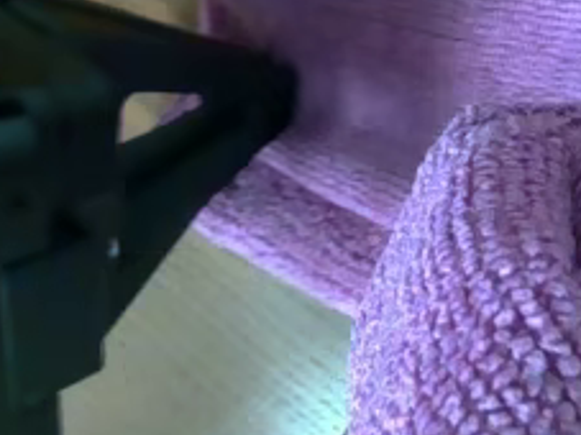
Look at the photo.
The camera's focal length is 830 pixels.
When you look at this picture and think about how far things are from the camera, which would you say is nearer, point column 472, row 431 or point column 395, row 55?
Options: point column 395, row 55 | point column 472, row 431
Answer: point column 472, row 431
What's the camera's distance to point column 172, row 341?
Options: 15.7 cm | 39.0 cm | 9.9 cm | 24.7 cm
Answer: 24.7 cm
How far is point column 95, row 113 from me, looking through this camera?
Options: 11.9 cm | 7.5 cm | 18.9 cm
Answer: 11.9 cm
How far does point column 244, row 359 lie from the point of view of this shot?
Options: 6.7 cm | 15.4 cm | 23.3 cm | 10.2 cm
Answer: 23.3 cm
how far apart point column 367, row 26 and point column 244, row 359
Options: 41.7 cm | 20.5 cm | 4.9 cm | 10.0 cm
Answer: 10.0 cm
How far back from the lens is point column 367, row 26?
Options: 18.1 cm | 11.7 cm
Answer: 18.1 cm
How far apart are point column 172, row 341 and point column 395, row 55 in real space, point to point?
Options: 1.1 cm | 2.4 cm | 5.2 cm | 11.3 cm
Answer: 11.3 cm
